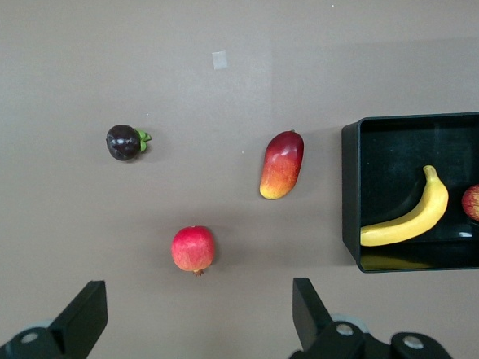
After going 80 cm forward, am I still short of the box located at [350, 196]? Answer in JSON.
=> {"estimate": false}
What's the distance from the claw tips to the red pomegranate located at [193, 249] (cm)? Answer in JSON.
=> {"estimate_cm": 37.6}
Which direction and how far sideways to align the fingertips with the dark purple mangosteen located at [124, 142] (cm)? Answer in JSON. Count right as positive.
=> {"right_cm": -15.1}
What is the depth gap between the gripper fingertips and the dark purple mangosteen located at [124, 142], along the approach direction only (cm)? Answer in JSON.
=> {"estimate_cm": 36.5}
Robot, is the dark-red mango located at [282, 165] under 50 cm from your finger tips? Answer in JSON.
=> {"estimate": true}
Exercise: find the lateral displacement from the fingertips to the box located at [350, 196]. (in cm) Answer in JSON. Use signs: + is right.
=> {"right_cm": 22.5}
